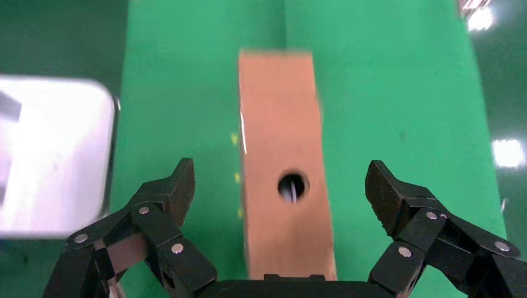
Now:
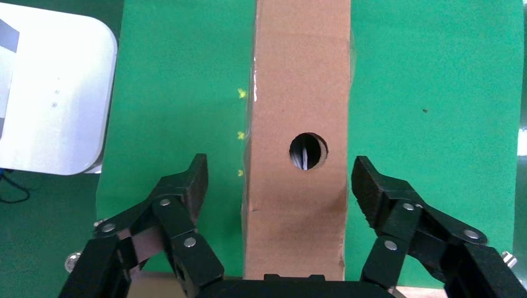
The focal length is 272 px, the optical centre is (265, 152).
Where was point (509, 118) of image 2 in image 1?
[479, 135]
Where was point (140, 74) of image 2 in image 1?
[140, 128]
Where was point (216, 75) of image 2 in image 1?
[209, 122]
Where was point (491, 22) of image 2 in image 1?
[447, 54]
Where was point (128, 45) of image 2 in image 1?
[128, 103]
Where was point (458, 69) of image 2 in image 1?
[425, 96]
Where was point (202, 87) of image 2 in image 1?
[198, 135]
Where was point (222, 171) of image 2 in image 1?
[221, 210]
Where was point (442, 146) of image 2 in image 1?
[423, 166]
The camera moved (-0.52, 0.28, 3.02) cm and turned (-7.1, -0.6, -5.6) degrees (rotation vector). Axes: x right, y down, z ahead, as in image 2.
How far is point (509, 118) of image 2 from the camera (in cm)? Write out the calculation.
Match in image 1: (479, 135)
Lens distortion: small
With the camera's turn undone = (479, 135) rotated by (7.1, 0.6, 5.6) degrees = (488, 122)
Disparity in x = 488 - 509 = -21 px
Pixels from centre = 488 - 265 = 223 px
Depth = (focal length · move right - pixels from centre · move ahead) / disparity = (272 · (-0.52) - 223 · 3.02) / (-21) = (-141.44 - 673.46) / (-21) = -814.9 / (-21) = 38.8 cm
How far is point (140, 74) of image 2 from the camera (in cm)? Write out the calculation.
Match in image 1: (140, 128)
Lens distortion: small
With the camera's turn undone = (140, 128) rotated by (7.1, 0.6, 5.6) degrees = (145, 81)
Disparity in y = 81 - 74 = 7 px, too small to triangulate
Depth by eye ≈ 37.2 cm
